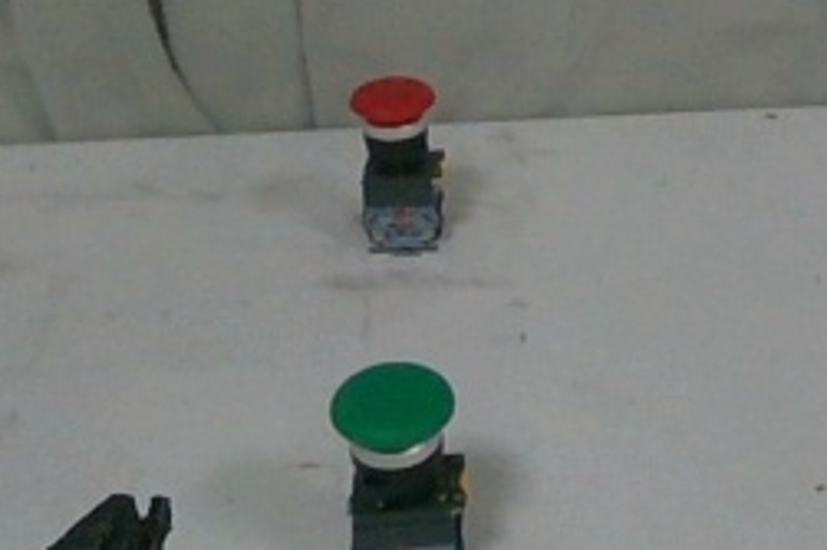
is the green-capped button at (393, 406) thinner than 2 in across Yes.
